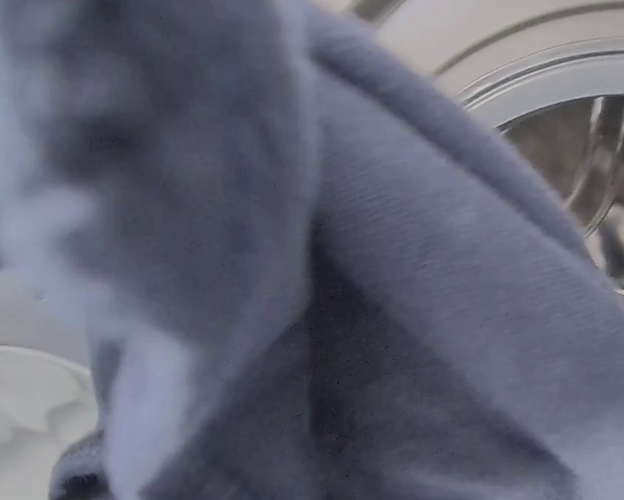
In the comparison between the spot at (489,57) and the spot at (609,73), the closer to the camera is the spot at (609,73).
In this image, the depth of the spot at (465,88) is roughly 15.8 cm.
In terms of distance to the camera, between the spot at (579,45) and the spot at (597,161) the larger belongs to the spot at (597,161).
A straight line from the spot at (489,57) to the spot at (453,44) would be 1.9 cm long.
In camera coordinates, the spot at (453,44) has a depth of 15.9 cm.
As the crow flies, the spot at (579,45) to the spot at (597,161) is 29.3 cm.
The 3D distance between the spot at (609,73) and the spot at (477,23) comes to 6.3 cm.
